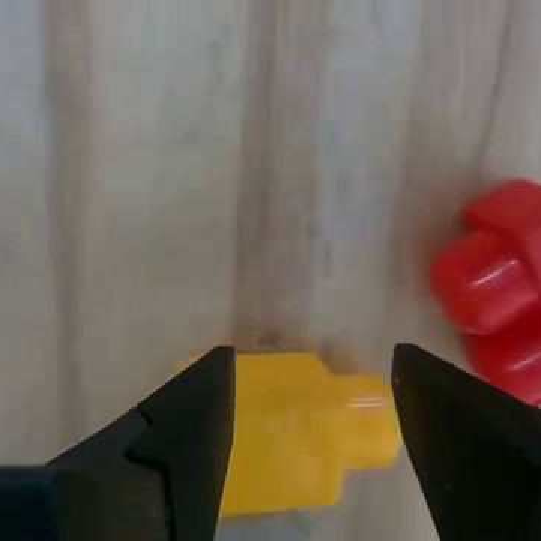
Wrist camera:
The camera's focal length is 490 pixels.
Q1. From the camera's view, which side of the red block @ <540, 301> faces away from the small yellow block @ <299, 436>, left or right, so a sideways reach there won't hit the small yellow block @ <299, 436>?
A1. Right

Q2. If this photo were flipped left-to-right, would the small yellow block @ <299, 436> be to the right or left of the red block @ <540, 301>?
A2. Right

